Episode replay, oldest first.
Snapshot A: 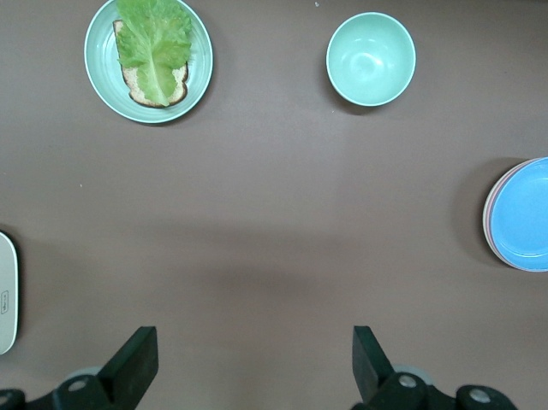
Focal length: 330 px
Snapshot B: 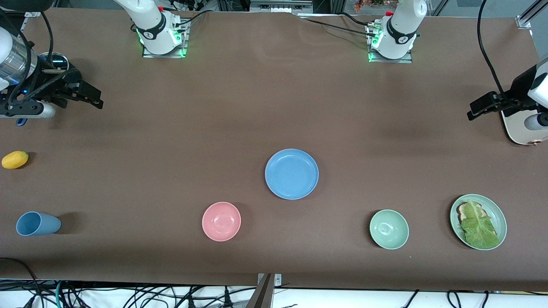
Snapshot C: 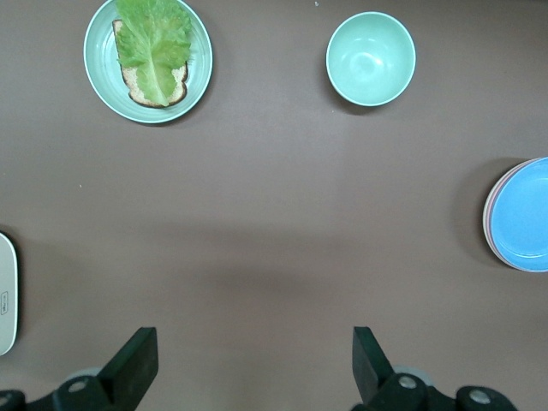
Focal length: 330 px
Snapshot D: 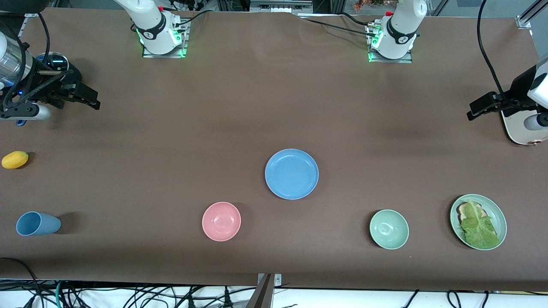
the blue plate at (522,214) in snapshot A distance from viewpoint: 56.3 centimeters
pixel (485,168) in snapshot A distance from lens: 56.5 centimeters
